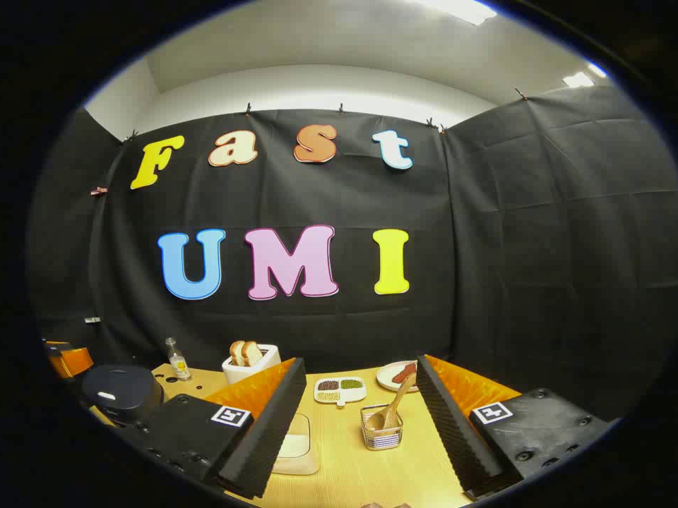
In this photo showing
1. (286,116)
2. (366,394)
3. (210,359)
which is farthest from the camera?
(286,116)

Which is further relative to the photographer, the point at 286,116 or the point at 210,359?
the point at 286,116

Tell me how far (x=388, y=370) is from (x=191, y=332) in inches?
33.34

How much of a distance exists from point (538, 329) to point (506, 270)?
0.344m

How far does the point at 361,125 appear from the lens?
1.083 m

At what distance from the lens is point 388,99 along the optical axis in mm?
1204

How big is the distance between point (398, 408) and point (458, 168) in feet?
4.387

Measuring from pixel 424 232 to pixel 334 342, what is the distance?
72.0cm

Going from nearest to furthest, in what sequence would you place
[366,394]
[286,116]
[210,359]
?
[366,394] → [210,359] → [286,116]

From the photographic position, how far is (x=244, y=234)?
892mm

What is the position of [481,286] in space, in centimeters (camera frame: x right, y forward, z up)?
(66.4, 89.7, -16.9)

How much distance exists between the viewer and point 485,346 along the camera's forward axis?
31.85 inches

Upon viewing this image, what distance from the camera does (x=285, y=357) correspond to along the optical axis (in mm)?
841

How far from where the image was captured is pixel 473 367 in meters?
0.830

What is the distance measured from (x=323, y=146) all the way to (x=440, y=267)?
0.898m

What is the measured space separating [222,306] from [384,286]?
71.1 centimetres

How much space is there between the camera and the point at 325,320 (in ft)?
2.946

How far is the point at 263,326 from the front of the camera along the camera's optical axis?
848 mm

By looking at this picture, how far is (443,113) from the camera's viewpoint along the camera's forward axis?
1.292m

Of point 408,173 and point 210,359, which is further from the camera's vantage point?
point 408,173

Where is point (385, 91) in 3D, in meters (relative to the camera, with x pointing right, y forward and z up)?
(0.299, 1.218, 1.373)

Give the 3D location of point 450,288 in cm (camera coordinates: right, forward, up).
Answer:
(55.6, 102.4, -19.9)
